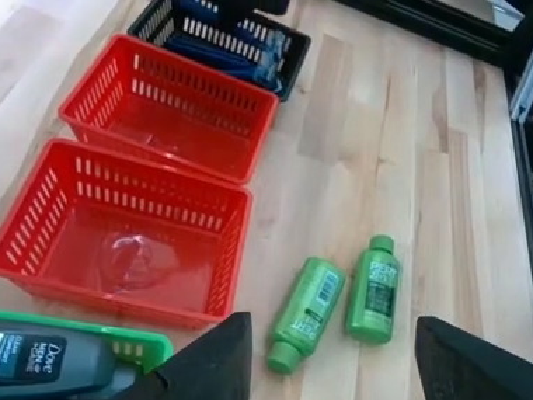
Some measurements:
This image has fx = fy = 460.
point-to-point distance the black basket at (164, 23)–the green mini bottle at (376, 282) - 340mm
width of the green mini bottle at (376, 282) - 37mm
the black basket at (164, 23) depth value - 464mm
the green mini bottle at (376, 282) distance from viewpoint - 385mm
